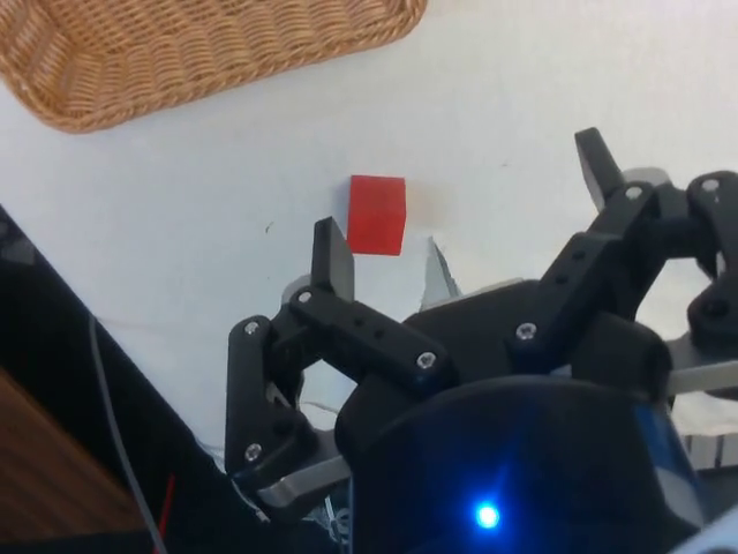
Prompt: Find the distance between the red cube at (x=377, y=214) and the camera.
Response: 59 centimetres

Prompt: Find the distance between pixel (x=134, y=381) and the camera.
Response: 92 centimetres

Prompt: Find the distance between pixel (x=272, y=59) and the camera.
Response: 48 centimetres

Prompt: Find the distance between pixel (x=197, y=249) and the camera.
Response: 69 centimetres

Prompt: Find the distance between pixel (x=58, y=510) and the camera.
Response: 113 centimetres

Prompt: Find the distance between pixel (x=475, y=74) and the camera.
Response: 55 centimetres

